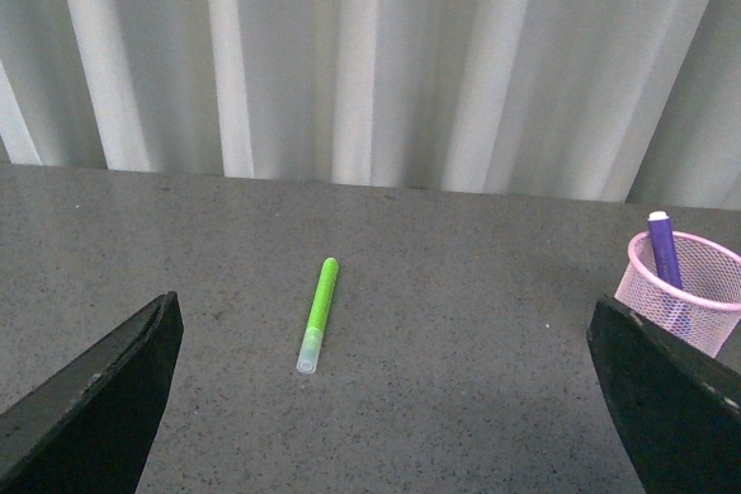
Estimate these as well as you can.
How far is the cup at pixel x=687, y=306 from the end of the gripper fingers?
Options: 36 cm | 124 cm | 82 cm | 54 cm
36 cm
